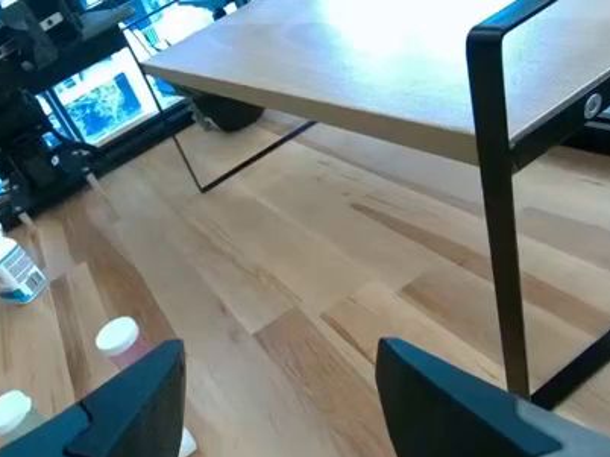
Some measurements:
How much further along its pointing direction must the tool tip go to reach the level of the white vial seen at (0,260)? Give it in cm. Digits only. 35
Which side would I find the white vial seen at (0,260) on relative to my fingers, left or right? left
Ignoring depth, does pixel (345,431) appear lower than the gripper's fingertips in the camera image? yes
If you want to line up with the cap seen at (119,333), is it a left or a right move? left
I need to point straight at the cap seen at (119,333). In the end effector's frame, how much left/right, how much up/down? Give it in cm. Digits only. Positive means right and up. (-9, -8)
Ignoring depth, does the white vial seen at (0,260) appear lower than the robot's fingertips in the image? no
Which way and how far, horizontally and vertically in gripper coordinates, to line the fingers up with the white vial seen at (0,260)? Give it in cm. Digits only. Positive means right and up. (-24, -10)
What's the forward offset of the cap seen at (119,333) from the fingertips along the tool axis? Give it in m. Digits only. 0.17
